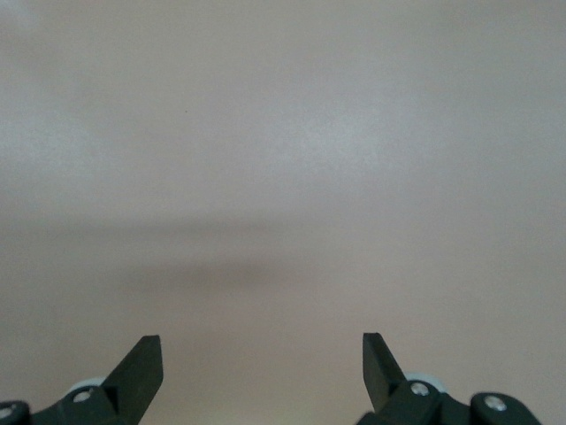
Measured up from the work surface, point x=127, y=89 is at 0.000 meters.
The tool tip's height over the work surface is 0.464 meters.
